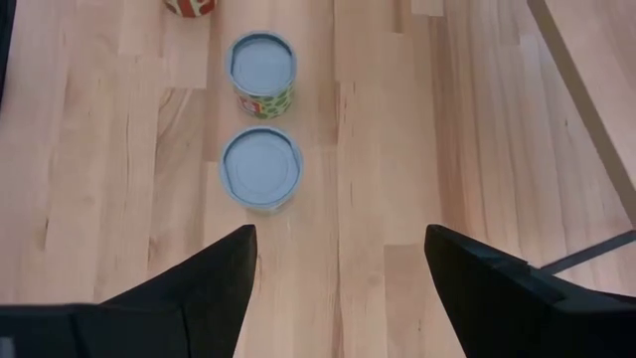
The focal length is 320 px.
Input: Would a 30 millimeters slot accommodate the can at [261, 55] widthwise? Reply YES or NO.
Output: NO
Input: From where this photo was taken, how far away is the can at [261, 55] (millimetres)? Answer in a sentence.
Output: The camera is 296 millimeters from the can at [261, 55].
